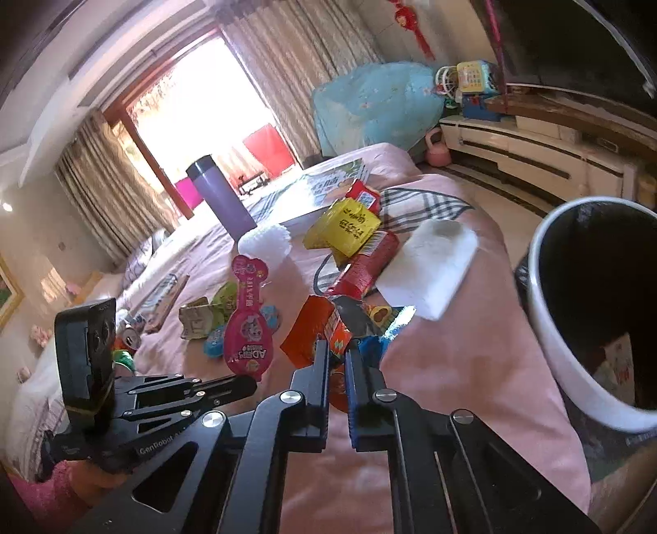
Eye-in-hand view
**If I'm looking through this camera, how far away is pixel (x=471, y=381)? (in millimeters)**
about 125 mm

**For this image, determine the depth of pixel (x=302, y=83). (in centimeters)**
about 173.2 cm

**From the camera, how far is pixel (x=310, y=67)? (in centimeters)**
about 164.8 cm

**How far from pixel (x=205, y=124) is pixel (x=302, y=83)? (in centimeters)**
about 172.4 cm

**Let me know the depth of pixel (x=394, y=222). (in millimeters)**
about 282 mm

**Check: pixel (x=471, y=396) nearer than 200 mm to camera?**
yes

